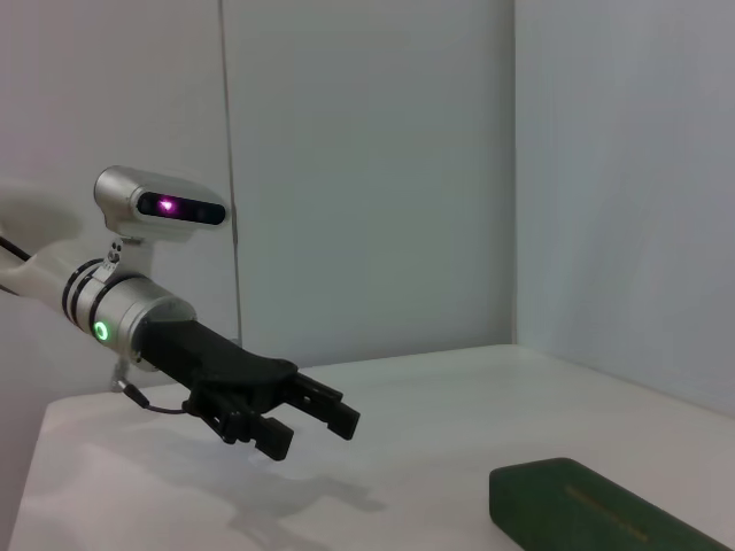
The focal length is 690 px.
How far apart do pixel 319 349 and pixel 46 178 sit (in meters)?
0.379

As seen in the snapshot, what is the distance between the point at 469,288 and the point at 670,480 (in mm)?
492

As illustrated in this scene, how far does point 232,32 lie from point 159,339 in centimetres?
44.6

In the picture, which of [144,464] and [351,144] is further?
[351,144]

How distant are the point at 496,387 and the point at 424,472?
251 millimetres

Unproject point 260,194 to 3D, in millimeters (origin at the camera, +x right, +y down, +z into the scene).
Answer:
(-139, -100, 840)

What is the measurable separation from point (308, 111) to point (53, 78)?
0.278 metres

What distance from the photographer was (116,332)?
48.6cm

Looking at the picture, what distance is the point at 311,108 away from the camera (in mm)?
844

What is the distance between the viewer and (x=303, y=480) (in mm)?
551

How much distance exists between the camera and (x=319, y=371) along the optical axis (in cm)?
87.7

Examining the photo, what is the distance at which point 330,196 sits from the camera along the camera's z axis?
0.878m

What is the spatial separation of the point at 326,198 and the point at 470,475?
17.19 inches

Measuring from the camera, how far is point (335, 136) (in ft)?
2.835

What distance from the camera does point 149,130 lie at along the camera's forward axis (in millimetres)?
776

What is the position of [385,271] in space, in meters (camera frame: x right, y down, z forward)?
(0.013, -0.008, 0.932)

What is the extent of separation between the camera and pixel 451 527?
473mm

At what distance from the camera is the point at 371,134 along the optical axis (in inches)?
34.79

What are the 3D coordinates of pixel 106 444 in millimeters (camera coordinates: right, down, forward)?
(-242, 151, 632)

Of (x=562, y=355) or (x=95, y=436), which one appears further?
(x=562, y=355)

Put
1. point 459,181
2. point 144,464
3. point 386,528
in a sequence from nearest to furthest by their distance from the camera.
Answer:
point 386,528 → point 144,464 → point 459,181

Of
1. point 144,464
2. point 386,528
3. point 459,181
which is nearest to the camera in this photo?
point 386,528

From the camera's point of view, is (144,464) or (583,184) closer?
(144,464)
